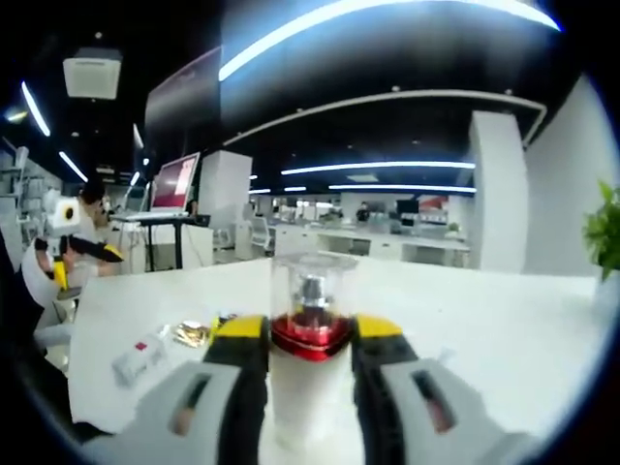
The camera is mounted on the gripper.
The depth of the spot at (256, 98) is 2699 mm.
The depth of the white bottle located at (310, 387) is 85 mm.
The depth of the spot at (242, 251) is 3820 mm.
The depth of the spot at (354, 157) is 4656 mm.
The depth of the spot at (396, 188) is 4809 mm.
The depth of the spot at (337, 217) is 5136 mm.
